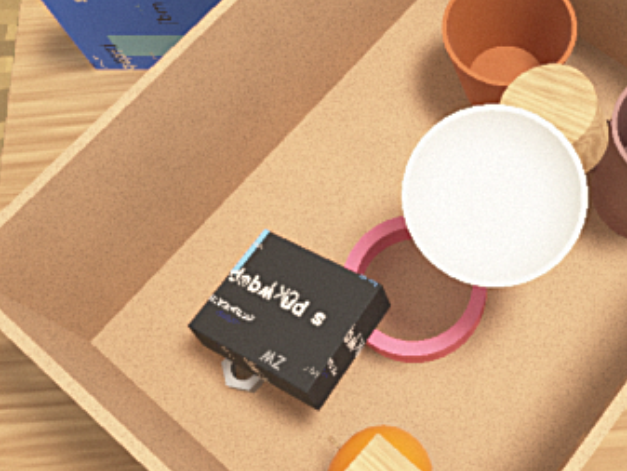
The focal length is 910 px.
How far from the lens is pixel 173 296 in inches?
25.16

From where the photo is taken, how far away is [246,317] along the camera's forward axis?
0.57 meters

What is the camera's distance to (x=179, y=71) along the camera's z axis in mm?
514

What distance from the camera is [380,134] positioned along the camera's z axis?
0.65m

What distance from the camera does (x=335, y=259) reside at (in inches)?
24.73

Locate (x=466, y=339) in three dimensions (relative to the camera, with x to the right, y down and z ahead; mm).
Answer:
(99, 68, 589)

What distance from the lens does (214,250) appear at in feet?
2.12

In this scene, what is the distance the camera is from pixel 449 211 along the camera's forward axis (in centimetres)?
50.1

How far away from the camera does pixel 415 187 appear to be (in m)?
0.50

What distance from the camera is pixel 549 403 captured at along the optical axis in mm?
573
